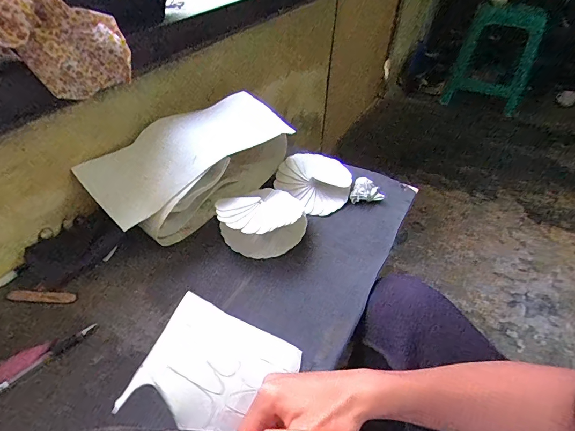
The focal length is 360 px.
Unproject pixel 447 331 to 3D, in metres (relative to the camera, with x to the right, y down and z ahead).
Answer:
(0.205, 0.149, 0.469)

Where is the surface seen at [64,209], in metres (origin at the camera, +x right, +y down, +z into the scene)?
(-0.339, -0.009, 0.553)

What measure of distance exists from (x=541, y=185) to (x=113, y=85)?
150.6 centimetres

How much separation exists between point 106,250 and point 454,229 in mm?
1093

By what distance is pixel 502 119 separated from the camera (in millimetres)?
1590

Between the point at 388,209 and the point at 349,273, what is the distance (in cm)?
15.9

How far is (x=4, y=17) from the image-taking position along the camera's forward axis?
381 millimetres

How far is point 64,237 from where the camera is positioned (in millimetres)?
560

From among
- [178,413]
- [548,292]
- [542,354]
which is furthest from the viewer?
[548,292]

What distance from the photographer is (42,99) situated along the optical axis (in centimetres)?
48.2

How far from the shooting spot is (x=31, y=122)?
18.94 inches

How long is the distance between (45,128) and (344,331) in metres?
0.486

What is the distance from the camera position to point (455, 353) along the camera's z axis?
450 mm

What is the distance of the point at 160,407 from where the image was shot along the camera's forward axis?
0.321 metres

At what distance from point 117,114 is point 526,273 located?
3.874ft

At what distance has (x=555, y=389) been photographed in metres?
0.351

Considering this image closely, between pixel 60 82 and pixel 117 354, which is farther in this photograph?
pixel 60 82

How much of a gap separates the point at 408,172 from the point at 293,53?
2.499ft

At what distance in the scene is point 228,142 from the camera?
59.9 cm

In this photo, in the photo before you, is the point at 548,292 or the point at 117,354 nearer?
the point at 117,354

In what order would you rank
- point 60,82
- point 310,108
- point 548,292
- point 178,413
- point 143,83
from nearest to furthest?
1. point 178,413
2. point 60,82
3. point 143,83
4. point 548,292
5. point 310,108

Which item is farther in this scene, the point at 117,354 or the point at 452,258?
the point at 452,258

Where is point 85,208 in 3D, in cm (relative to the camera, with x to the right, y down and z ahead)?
(-32.1, -1.1, 57.8)
